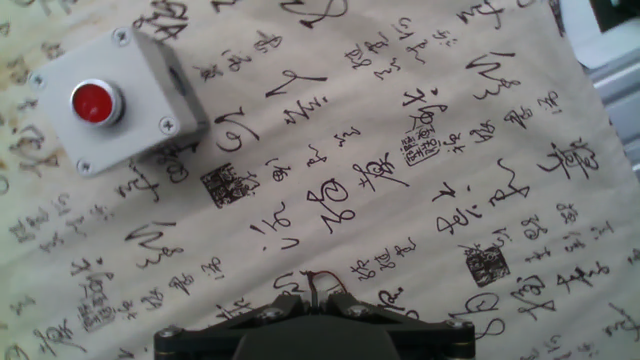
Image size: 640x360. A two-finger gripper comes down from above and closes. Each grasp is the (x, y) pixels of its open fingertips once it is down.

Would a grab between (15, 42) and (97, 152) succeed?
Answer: No

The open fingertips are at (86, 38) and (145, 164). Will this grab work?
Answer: Yes

